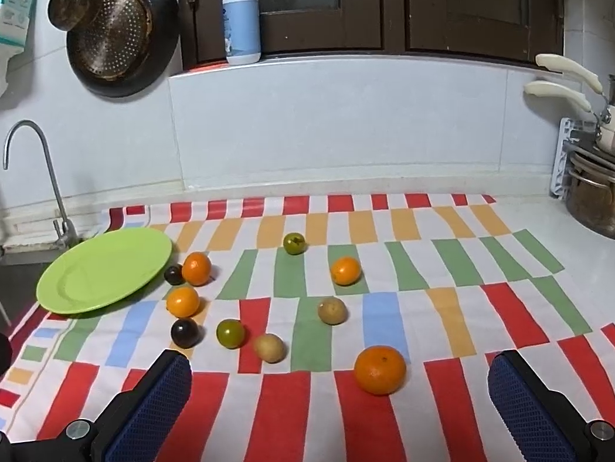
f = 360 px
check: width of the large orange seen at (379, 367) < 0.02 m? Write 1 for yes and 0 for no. 0
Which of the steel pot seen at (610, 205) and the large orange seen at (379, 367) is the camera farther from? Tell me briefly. Probably the steel pot.
